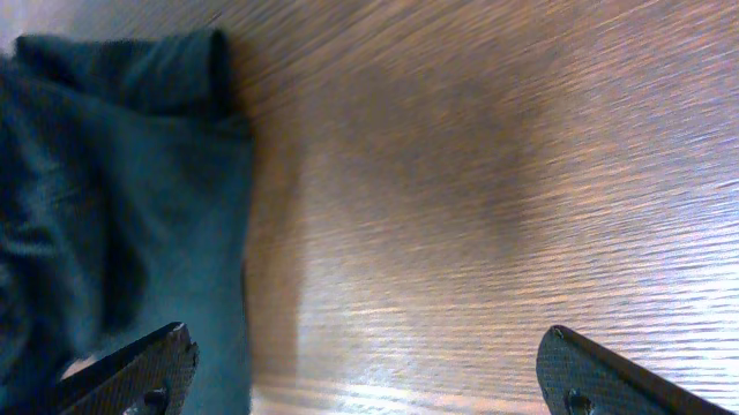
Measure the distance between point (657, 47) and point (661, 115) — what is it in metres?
0.018

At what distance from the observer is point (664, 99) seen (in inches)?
4.04

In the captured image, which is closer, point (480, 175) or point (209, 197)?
point (480, 175)

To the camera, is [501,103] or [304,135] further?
[304,135]

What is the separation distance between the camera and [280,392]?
0.212 m

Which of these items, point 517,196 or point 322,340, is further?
point 322,340

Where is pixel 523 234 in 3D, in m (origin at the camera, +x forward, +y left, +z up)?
(0.129, -0.054, -0.010)

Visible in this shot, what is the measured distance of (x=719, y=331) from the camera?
0.109m

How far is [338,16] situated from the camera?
0.144 m

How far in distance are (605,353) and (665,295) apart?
57 millimetres

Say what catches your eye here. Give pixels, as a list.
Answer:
- garment (116, 197)

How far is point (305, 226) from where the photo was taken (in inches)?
6.91

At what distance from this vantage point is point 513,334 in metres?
0.139

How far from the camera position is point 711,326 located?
109mm

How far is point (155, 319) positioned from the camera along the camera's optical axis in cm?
20.2

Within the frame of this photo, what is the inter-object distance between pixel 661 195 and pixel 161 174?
193 mm

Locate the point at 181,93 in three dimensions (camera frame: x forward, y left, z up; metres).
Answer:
(0.172, 0.085, 0.052)

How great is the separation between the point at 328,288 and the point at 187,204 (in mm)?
78
